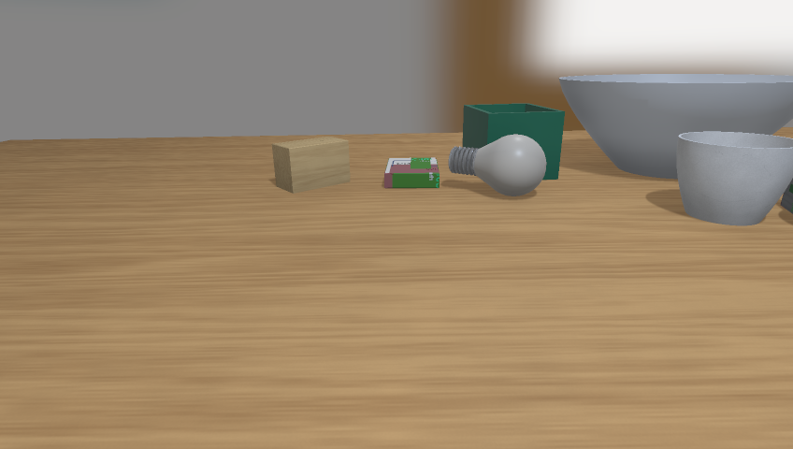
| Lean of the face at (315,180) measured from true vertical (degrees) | 0 |
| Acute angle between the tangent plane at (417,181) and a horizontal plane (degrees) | 90 |
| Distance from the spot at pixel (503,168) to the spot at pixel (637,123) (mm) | 142 |
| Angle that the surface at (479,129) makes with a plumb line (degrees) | 0 |
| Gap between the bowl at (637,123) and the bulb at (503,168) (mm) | 84 |
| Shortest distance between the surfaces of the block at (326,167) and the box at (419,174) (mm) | 37 |
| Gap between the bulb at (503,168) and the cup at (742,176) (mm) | 97 |
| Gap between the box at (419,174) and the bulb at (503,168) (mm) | 11 |
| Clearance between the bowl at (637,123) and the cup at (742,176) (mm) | 24 |
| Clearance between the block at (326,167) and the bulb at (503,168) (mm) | 103 |
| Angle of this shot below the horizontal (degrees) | 19 |
